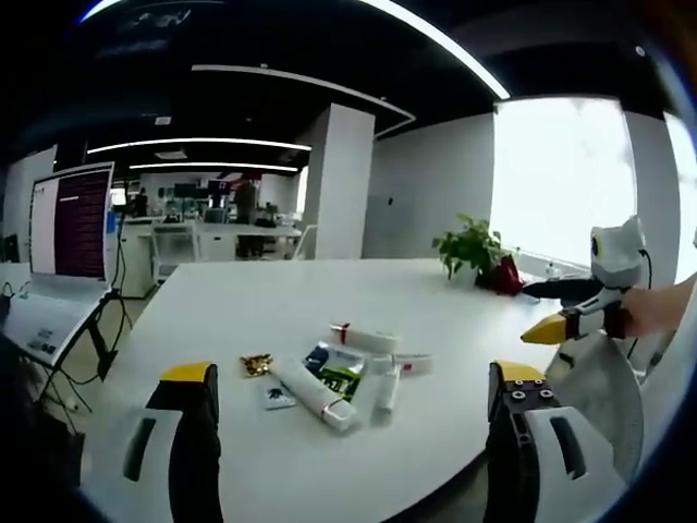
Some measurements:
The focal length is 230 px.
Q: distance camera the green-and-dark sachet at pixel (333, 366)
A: 15.9 in
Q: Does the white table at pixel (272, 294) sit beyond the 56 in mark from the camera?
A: no
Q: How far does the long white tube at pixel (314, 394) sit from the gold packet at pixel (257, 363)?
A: 5.8 in
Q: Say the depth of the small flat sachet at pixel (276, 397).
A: 12.0 in
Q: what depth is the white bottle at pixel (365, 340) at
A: 18.8 in
